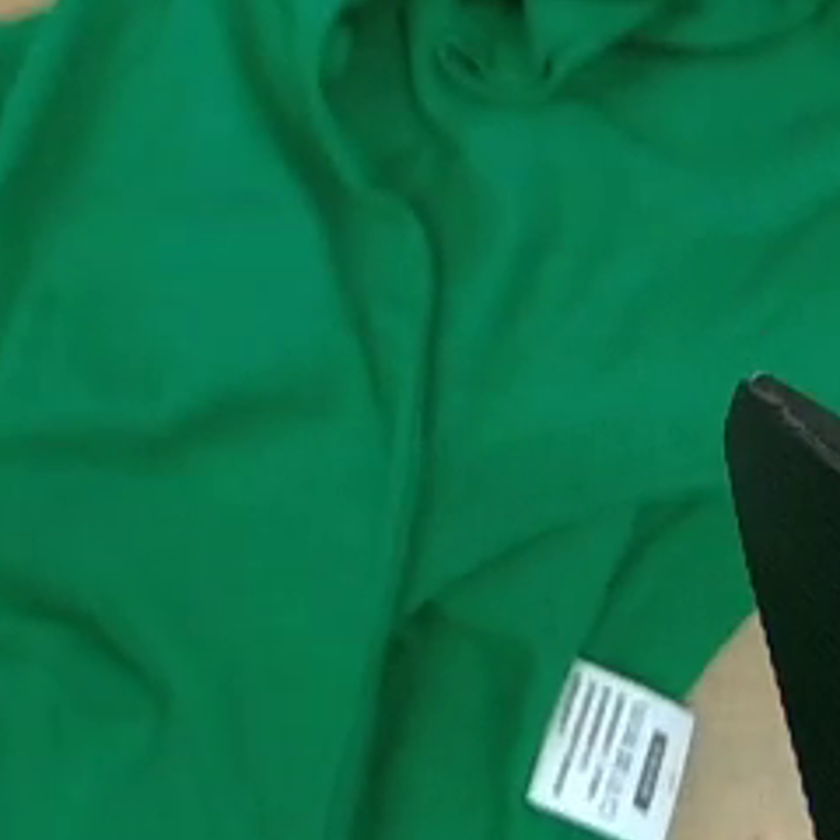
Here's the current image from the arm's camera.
<question>Of two statements, 'the dark green t-shirt at pixel (162,260) is left of the centre' and 'the dark green t-shirt at pixel (162,260) is right of the centre', which is false, the second or the first?</question>
<answer>the second</answer>
<question>Which side of centre, left or right, is the only one the part of the dark green t-shirt at pixel (162,260) is absent from?</question>
<answer>right</answer>
